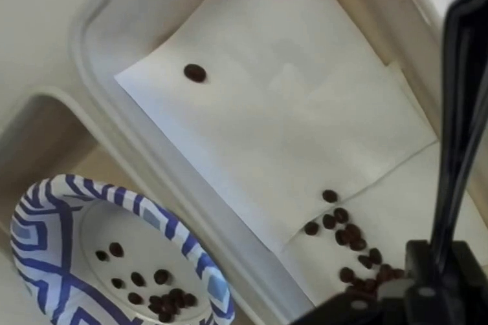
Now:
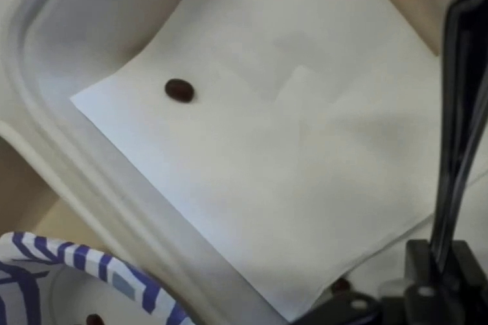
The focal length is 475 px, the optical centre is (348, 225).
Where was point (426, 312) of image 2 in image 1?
on the gripper
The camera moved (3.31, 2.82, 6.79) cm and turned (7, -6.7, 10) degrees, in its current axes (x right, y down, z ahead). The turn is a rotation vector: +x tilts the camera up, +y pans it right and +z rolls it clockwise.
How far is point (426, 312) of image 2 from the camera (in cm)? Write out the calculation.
Same point in image 1: it moves with the camera, so can't triangulate
Depth by eye ≈ 11.7 cm
